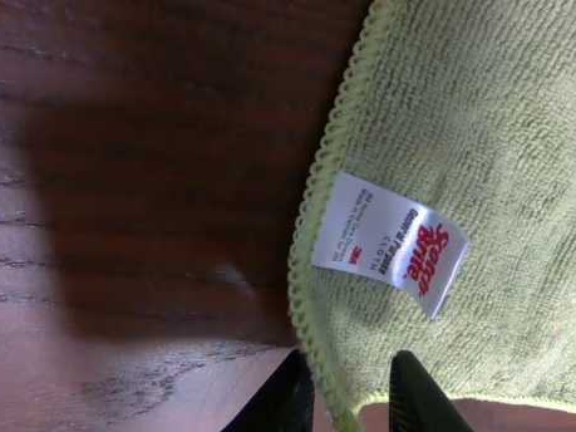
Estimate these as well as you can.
**Should the TCP slide left or right to align with the cloth located at <542, 114>?**
right

**Give the along-axis distance from the fingertip plane to the cloth located at <542, 114>.**
roughly 3.6 centimetres

**Based on this wrist cam shot, is the white tag located at <387, 240> left of where the TCP is now? Write 1 for yes and 0 for no.**
0

